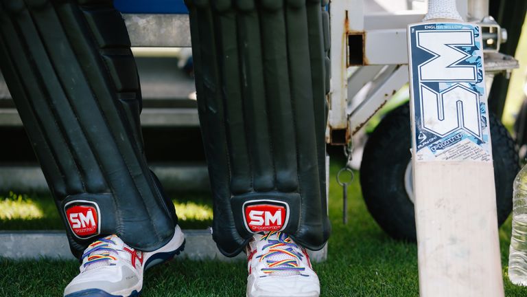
Q1. width of the bat sticker? Measure in m. Digits only.
A1. 0.12

Q2. I need the length of the bat sticker. Measure in m. Digits only.
A2. 0.22

Q3. Distance of the sm logo patch on pad @ (265, 215) relative to the bat sticker @ (449, 93)? Measure in m. Digits only.
A3. 0.36

